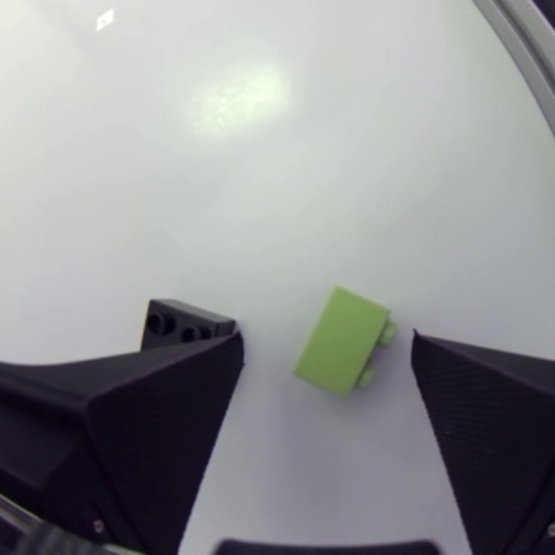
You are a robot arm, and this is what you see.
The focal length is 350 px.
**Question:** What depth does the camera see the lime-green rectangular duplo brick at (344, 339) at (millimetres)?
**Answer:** 104 mm.

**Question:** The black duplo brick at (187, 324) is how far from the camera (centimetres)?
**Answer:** 12.1 cm.

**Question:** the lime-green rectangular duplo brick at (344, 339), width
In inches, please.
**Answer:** 0.7 in.

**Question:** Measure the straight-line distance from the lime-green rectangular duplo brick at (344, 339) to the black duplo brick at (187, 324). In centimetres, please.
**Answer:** 5.9 cm.

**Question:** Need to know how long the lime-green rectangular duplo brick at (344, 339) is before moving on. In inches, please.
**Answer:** 1.2 in.

